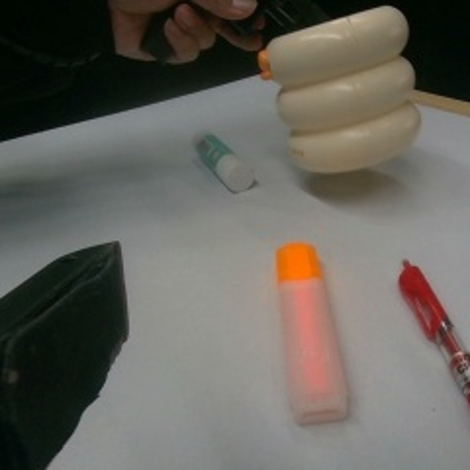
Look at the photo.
Q: What gripper opening do I need for the highlighter at (312,331)?
A: 28 millimetres
Q: Who's closer to the camera, the pen at (457,369) or the cup at (347,89)?
A: the pen
Q: How far does the highlighter at (312,331) lie from the point of view of this shot?
A: 210 millimetres
